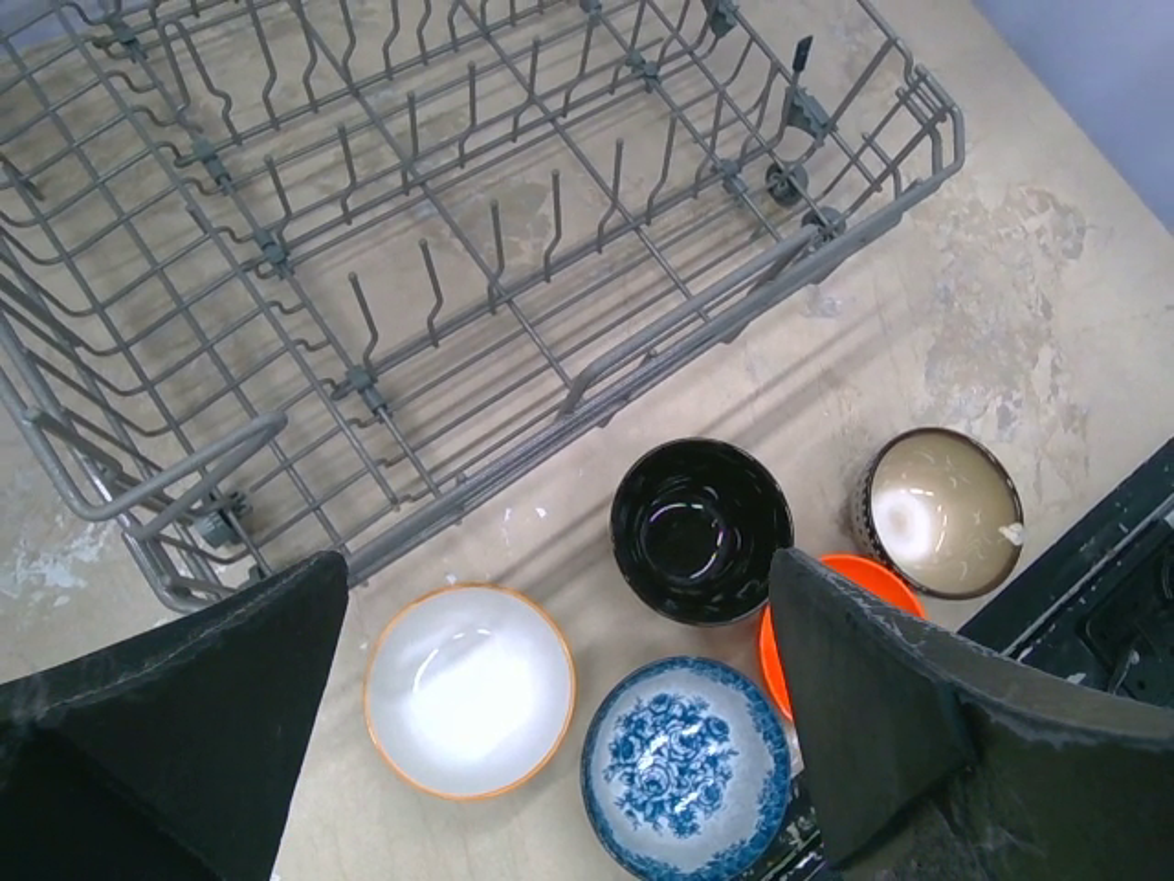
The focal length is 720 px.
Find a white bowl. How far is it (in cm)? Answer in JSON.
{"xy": [470, 670], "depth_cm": 42.3}
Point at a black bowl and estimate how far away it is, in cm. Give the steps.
Pixel: (699, 509)
Edges: (660, 611), (737, 448)
Span in pixels = sqrt((737 - 660)^2 + (611 - 448)^2) = 180 px
True span: about 11.0 cm
Distance from the camera = focal length * true span / span in pixels = 720 * 11.0 / 180 = 44.0 cm
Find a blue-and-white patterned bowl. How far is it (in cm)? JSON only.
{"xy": [686, 760], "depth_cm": 43.4}
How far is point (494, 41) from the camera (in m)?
0.56
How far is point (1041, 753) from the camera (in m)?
0.06
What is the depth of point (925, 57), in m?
0.65
